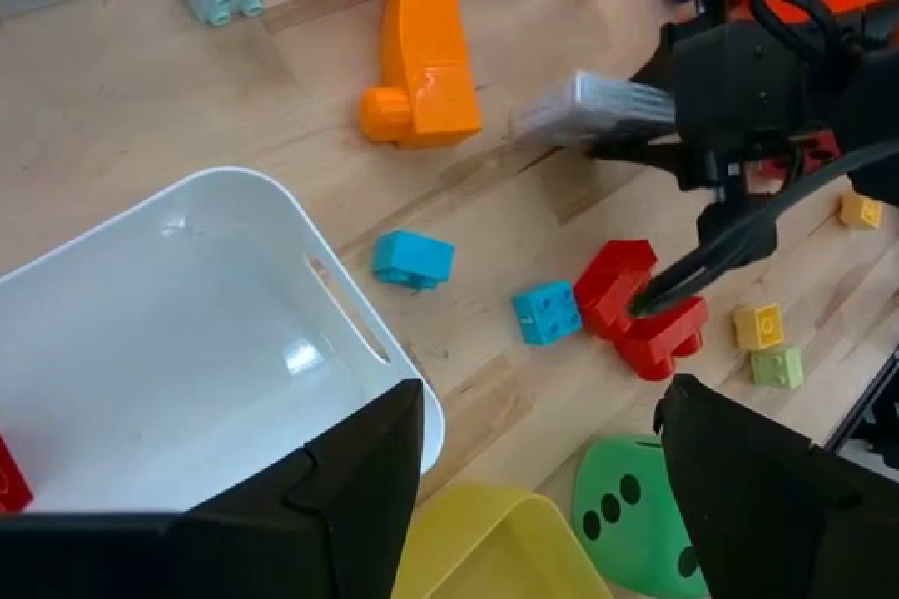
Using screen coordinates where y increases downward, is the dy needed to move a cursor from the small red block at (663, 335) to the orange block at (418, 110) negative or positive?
negative
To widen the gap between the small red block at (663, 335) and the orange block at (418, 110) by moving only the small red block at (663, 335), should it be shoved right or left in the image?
right
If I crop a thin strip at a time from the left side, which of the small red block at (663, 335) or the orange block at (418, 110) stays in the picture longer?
the small red block
